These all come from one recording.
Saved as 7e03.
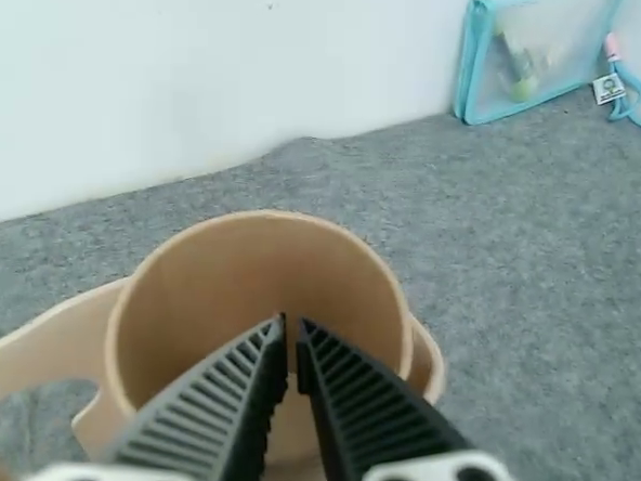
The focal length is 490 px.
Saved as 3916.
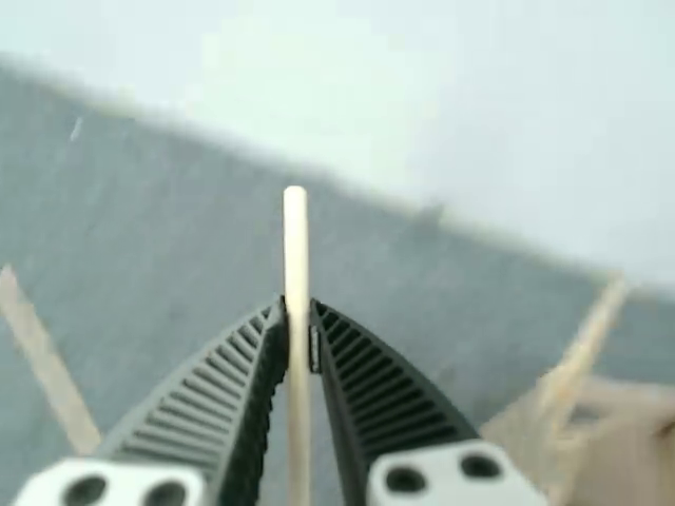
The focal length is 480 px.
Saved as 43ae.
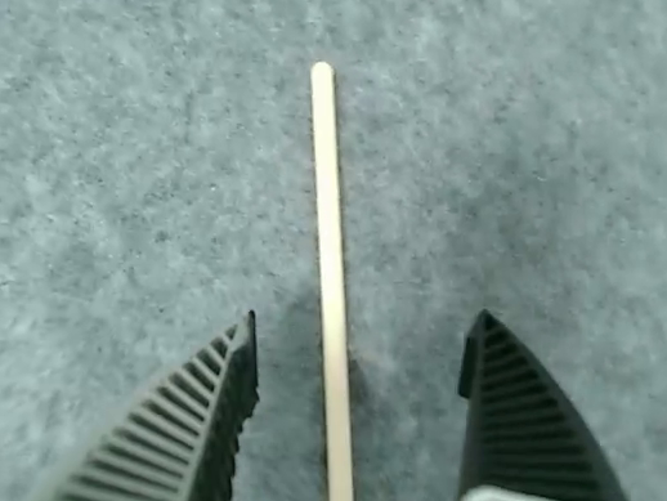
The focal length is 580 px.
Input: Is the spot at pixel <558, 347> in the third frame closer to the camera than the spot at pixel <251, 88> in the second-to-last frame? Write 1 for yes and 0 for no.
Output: 1
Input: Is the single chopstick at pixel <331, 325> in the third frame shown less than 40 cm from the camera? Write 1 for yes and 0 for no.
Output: 1
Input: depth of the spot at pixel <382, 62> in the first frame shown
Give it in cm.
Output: 45.9 cm
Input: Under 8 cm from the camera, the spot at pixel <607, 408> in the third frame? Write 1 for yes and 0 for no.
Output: 0
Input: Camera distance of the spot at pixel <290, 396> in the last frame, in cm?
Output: 14.6 cm
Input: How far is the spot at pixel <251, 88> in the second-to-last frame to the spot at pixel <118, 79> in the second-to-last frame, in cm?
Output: 14.0 cm
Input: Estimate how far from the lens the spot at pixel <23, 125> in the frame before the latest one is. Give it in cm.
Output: 47.1 cm
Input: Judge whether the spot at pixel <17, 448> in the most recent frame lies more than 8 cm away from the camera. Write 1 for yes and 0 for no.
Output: 1
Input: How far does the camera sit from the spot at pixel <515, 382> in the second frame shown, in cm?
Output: 40.5 cm
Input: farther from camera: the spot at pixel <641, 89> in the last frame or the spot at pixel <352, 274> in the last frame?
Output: The spot at pixel <641, 89> in the last frame
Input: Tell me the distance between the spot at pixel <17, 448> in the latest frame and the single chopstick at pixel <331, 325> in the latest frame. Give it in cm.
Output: 7.9 cm
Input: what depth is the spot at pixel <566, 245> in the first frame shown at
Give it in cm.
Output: 39.3 cm
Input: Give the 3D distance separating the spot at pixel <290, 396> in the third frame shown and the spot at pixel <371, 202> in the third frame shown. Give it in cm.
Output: 5.5 cm
